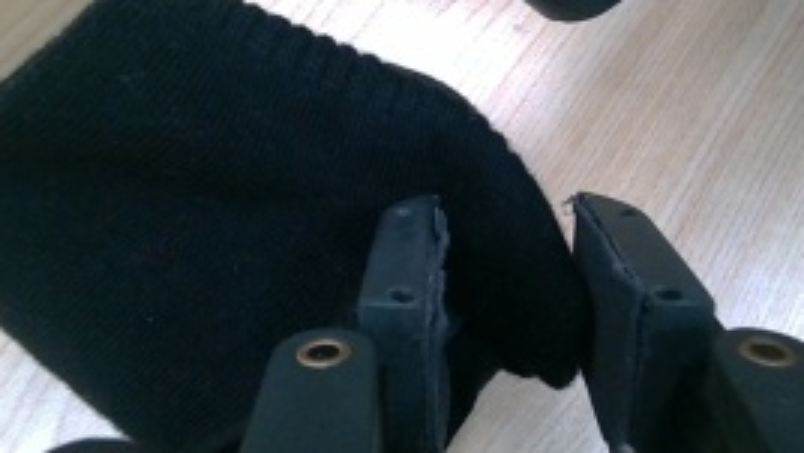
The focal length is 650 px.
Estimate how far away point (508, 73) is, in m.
0.15
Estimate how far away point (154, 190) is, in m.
0.09
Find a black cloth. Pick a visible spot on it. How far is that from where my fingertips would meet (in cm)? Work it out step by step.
Where the fingertips would meet: pixel (496, 256), depth ~ 11.4 cm
Black cloth: pixel (142, 202), depth ~ 8.4 cm
Forward = object depth - fingertip depth = 8.4 - 11.4 = -3.0 cm
Right of the fingertips ~ -4.8 cm
Down from the fingertips ~ -0.9 cm
Straight-line distance = sqrt(forward**2 + right**2 + down**2) = sqrt((-3.0)**2 + (-4.8)**2 + (-0.9)**2) = 5.7 cm
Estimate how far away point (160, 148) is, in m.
0.08
